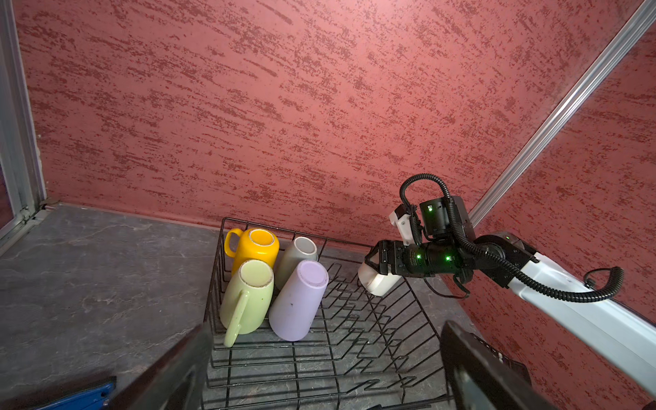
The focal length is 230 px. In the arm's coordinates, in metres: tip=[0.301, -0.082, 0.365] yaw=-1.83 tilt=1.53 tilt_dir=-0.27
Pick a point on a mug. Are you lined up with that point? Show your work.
Mug: pixel (249, 291)
Spot straight below the gripper: below the image
Gap right in the image ≈ -0.024 m
Gap up in the image ≈ 0.199 m
Image right, in the arm's axes = (cos(yaw), sin(yaw)) = (cos(-1.83), sin(-1.83)) = (-0.256, -0.967)
Image up, in the arm's axes = (-sin(yaw), cos(yaw)) = (0.967, -0.256)
Move = gap right × image right + gap up × image up = -0.024 × (-0.256, -0.967) + 0.199 × (0.967, -0.256) = (0.199, -0.028) m
Goal = tip + move = (0.301, -0.082) + (0.199, -0.028) = (0.500, -0.110) m
Length of the move = √(0.199² + (-0.028)²) = 0.201 m
Lined up (within 0.02 m)? 0.201 ≥ 0.02, so no
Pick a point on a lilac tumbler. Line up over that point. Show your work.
Lilac tumbler: pixel (295, 306)
Spot straight below the gripper: below the image
Gap right in the image ≈ 0.057 m
Gap up in the image ≈ 0.209 m
Image right, in the arm's axes = (cos(yaw), sin(yaw)) = (cos(-1.83), sin(-1.83)) = (-0.256, -0.967)
Image up, in the arm's axes = (-sin(yaw), cos(yaw)) = (0.967, -0.256)
Move = gap right × image right + gap up × image up = 0.057 × (-0.256, -0.967) + 0.209 × (0.967, -0.256) = (0.188, -0.109) m
Goal = tip + move = (0.301, -0.082) + (0.188, -0.109) = (0.489, -0.191) m
Length of the move = √(0.188² + (-0.109)²) = 0.217 m
Lined up before the move (within 0.02 m)? 0.217 ≥ 0.02, so no
